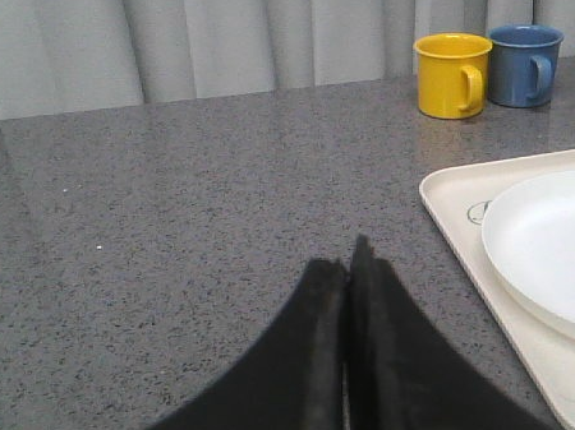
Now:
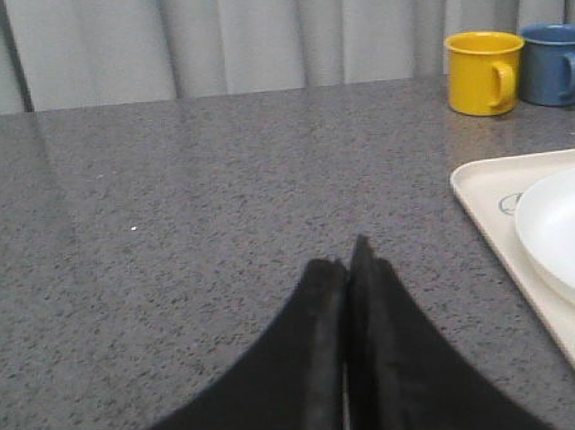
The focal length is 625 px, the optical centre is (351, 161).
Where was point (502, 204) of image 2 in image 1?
[470, 213]
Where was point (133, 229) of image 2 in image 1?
[99, 247]
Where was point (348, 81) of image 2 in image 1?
[318, 83]
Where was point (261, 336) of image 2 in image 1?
on the gripper
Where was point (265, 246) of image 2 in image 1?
[233, 264]
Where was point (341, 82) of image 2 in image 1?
[311, 84]
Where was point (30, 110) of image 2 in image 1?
out of view
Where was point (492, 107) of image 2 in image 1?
[461, 110]
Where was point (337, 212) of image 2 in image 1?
[307, 225]
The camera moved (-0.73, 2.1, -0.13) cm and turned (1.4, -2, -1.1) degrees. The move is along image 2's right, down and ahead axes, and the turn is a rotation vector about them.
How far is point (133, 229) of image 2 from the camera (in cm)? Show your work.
Same point in image 1: (99, 247)
Lens distortion: small
Corrected for the turn = (99, 247) rotated by (-1.4, 2, 1.1) degrees = (121, 257)
Parallax in y = 257 - 229 = 28 px
Pixels from centre = 257 - 161 = 96 px
Depth = (focal length * move down - pixels from centre * move ahead) / parallax = (625 * 2.1 - 96 * (-0.13)) / 28 = (1312.5 - (-12.48)) / 28 = 1324.98 / 28 = 47.3 cm
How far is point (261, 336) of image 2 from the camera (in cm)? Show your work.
Same point in image 1: it moves with the camera, so can't triangulate
Estimated depth ≈ 8.9 cm
